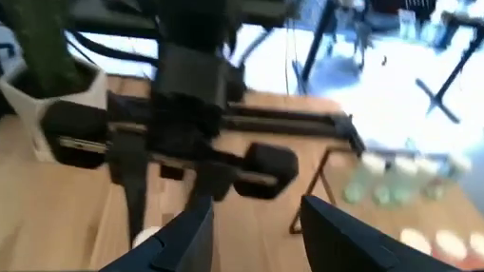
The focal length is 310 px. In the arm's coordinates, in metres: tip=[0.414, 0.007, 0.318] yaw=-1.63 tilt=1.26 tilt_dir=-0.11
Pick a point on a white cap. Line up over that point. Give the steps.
White cap: at (372, 160)
Where the gripper would land: below the picture
Gap right in the picture ≈ 0.158 m
Gap up in the picture ≈ 0.184 m
Picture right, in the arm's axes = (cos(yaw), sin(yaw)) = (cos(-1.63), sin(-1.63)) = (-0.059, -0.998)
Picture up, in the arm's axes = (-sin(yaw), cos(yaw)) = (0.998, -0.059)
Move = gap right × picture right + gap up × picture up = 0.158 × (-0.059, -0.998) + 0.184 × (0.998, -0.059) = (0.174, -0.169) m
Target = tip + move = (0.414, 0.007) + (0.174, -0.169) = (0.588, -0.162) m
Length of the move = √(0.174² + (-0.169)²) = 0.243 m
Lined up before moving (within 0.02 m)? 0.243 ≥ 0.02, so no
